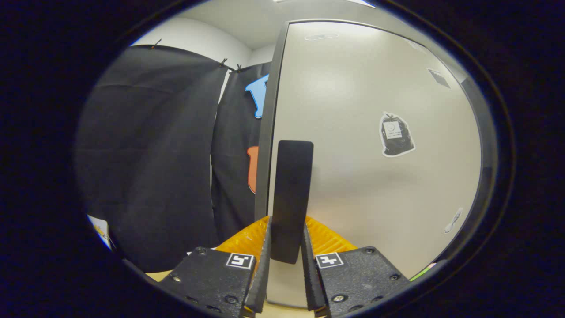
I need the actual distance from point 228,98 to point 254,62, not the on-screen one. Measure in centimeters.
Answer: 111.6cm
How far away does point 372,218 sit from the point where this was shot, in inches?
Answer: 4.3in
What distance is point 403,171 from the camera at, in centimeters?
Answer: 9.9cm
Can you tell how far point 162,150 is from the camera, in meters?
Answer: 0.422m
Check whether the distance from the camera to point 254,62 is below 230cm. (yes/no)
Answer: yes
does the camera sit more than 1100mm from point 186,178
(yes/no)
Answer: no
